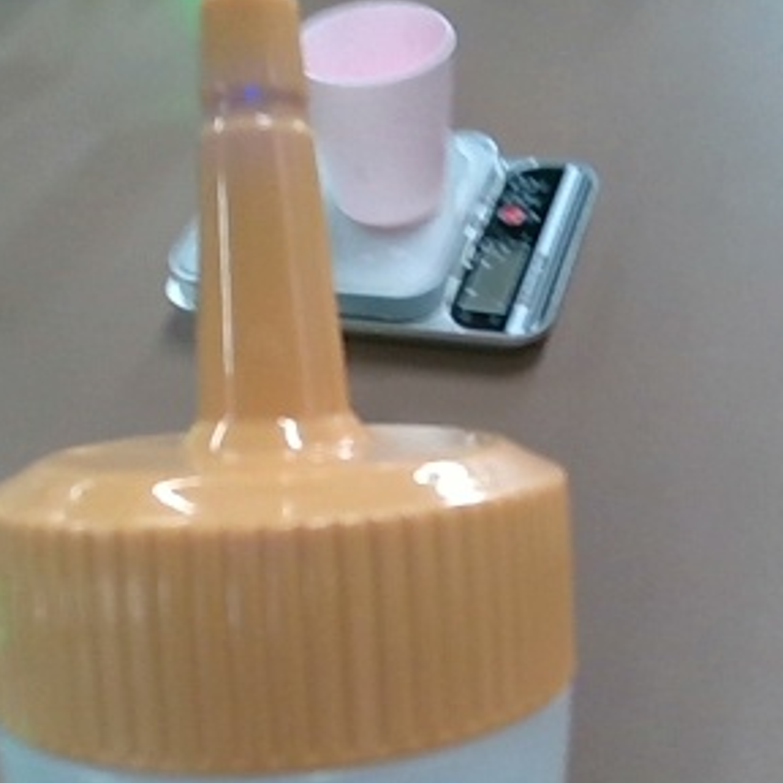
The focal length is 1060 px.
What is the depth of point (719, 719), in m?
0.375
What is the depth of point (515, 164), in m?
0.580
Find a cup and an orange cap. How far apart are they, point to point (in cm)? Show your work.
Cup: pixel (379, 55), depth ≈ 50.2 cm
Orange cap: pixel (289, 585), depth ≈ 7.1 cm
Gap across the image ≈ 23.3 cm
Depth gap = 50.2 - 7.1 = 43.1 cm
Total distance = √(gap across the image² + depth gap²) = √(23.3² + 43.1²) = 49.0 cm
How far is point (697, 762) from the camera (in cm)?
36.5
